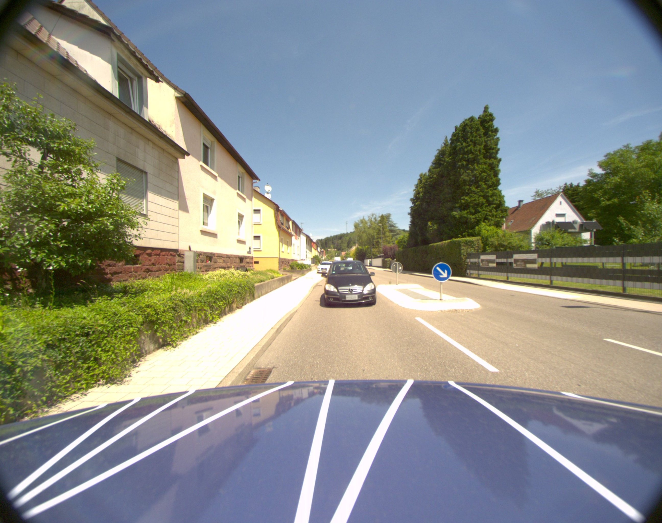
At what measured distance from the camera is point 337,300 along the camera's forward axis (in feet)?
24.4

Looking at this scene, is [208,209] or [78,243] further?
[208,209]

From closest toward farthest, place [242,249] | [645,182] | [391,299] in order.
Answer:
[391,299] → [242,249] → [645,182]

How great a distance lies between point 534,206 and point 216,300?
40656 mm

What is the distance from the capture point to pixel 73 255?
151 inches

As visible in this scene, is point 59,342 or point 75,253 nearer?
point 59,342

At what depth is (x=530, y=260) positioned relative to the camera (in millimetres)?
11293

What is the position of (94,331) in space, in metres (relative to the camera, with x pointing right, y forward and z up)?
(-2.92, 2.86, -0.82)

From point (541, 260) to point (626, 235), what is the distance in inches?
117

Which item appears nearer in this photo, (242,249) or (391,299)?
(391,299)

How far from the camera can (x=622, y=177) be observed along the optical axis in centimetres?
2868

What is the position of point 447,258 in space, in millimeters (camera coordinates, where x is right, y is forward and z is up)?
(9380, 18980, 432)

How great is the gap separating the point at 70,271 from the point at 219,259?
8.20 m

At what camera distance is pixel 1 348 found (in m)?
2.24

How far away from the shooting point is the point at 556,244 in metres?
13.3

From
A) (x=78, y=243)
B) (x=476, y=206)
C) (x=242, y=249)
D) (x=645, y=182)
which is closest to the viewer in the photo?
(x=78, y=243)

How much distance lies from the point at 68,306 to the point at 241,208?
1121 centimetres

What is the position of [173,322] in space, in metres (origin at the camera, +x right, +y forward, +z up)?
(-2.76, 4.02, -1.01)

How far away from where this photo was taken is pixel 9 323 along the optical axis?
9.66 feet

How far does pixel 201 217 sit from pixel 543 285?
16280mm

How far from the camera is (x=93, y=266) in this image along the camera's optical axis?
4.24 m

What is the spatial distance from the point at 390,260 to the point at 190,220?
34.8 meters

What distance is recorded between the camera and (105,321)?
10.0 ft
